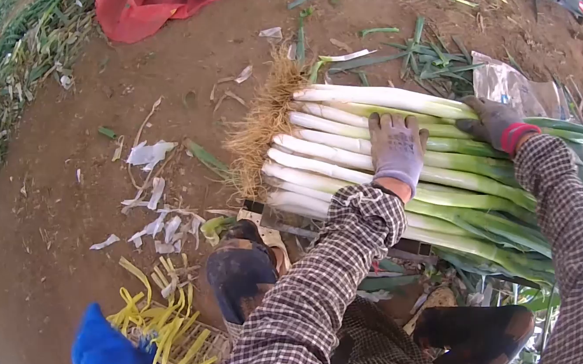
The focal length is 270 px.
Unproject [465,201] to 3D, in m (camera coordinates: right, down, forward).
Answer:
(0.283, 0.029, 0.372)

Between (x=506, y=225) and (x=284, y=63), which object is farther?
(x=284, y=63)

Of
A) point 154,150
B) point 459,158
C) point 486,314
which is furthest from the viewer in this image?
point 154,150

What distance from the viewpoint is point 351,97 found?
459mm

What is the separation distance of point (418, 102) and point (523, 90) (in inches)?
39.93

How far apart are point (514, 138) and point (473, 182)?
10.4cm

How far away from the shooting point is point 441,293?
71.3 cm

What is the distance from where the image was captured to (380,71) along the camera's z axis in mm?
911

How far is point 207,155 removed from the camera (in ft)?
2.80

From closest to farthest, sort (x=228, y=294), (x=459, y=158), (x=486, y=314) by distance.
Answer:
(x=228, y=294) → (x=459, y=158) → (x=486, y=314)

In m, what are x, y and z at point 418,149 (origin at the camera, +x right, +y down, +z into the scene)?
(0.191, -0.052, 0.376)

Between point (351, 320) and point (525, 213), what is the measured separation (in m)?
0.48

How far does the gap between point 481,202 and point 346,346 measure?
13.74 inches

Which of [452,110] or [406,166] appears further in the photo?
[452,110]

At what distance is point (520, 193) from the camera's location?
335mm

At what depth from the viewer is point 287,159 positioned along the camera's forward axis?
1.498 feet

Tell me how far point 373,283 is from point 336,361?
444 millimetres

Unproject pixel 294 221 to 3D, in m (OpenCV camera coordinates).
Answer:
(0.006, 0.090, 0.610)

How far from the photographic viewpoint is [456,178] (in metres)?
0.38

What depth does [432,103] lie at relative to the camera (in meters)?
0.41

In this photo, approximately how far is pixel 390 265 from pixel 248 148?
1.905 feet

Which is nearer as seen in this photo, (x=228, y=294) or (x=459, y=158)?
(x=228, y=294)

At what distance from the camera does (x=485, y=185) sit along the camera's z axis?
1.185 ft
